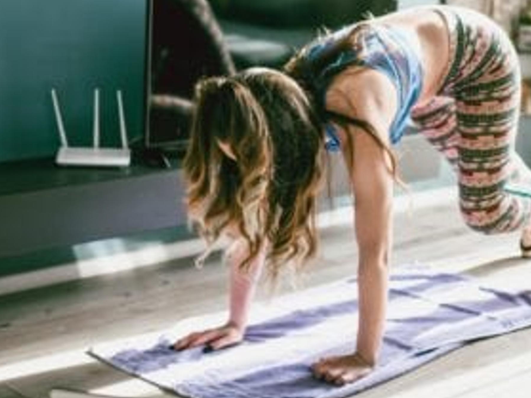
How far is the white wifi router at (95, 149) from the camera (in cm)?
305.9
